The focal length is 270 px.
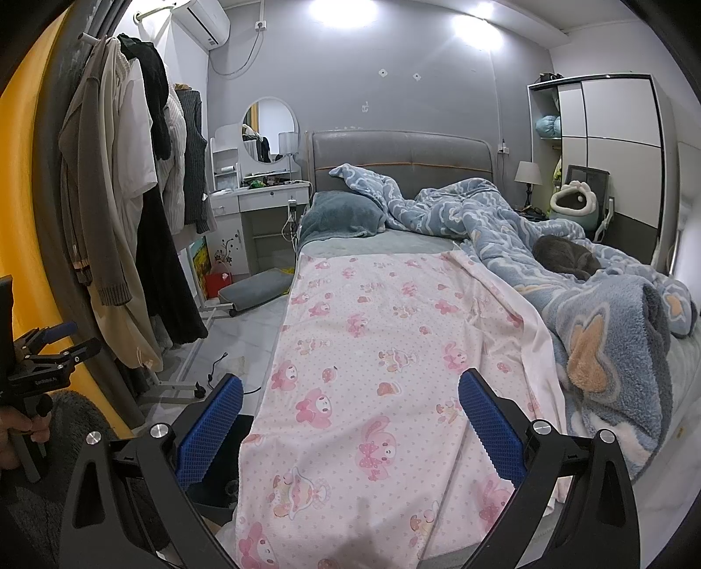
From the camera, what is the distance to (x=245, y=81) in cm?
148.0

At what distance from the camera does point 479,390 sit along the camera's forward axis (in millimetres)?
89

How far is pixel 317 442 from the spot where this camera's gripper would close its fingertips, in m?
0.19

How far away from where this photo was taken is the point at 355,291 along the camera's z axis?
25.19 inches

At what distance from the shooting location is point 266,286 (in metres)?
1.59

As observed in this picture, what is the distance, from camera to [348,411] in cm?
31.2

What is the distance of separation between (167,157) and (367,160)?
55.83 inches

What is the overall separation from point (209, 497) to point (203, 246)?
159.0 centimetres

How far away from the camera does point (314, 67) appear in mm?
1516

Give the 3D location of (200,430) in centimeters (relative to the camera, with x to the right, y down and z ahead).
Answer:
(-4.9, 4.4, 6.9)

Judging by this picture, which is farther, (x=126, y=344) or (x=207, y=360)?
(x=207, y=360)

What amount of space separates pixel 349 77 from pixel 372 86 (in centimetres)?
19.9

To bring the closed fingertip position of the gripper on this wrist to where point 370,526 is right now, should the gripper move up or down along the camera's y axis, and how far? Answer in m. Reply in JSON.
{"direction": "down", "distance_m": 0.165}

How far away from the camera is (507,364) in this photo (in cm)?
36.4

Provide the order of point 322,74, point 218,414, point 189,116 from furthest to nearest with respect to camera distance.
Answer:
1. point 322,74
2. point 189,116
3. point 218,414

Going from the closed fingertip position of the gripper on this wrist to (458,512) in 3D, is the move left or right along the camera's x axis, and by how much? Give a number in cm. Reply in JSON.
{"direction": "right", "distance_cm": 9.8}

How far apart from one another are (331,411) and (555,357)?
32.4 centimetres

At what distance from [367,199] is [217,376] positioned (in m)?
1.08

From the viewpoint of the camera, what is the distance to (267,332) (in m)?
1.28

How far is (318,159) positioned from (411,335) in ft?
5.37

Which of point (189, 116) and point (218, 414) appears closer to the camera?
point (218, 414)

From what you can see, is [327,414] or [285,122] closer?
[327,414]

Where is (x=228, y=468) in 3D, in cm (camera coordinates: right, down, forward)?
(-32.5, 46.1, 55.2)

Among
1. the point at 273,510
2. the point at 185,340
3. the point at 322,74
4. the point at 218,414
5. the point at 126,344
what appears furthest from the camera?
the point at 322,74

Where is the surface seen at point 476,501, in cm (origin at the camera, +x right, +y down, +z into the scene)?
(12.1, 19.7, 17.9)

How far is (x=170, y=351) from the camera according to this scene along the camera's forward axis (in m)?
1.09

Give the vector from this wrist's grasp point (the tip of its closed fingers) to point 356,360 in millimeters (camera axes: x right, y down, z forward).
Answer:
(9, 65, 278)
